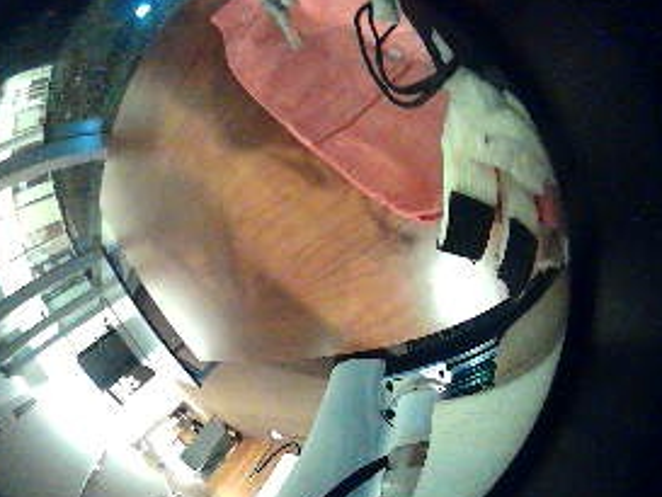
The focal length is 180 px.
**Say the depth of the surface at (226, 367). Roughly is fine.**
175 cm

**Please report the distance between the lens and the surface at (217, 110). Roughly is fine.**
16 cm

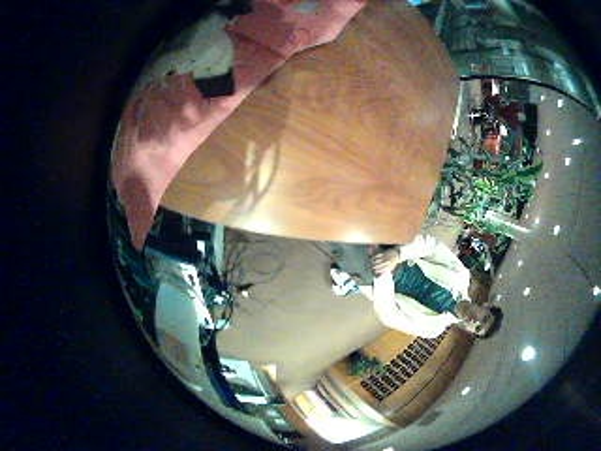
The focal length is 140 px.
**Say the depth of the surface at (327, 89). Roughly is fine.**
14 cm

**Please report the distance between the lens and the surface at (440, 282). Roughly is fine.**
61 cm

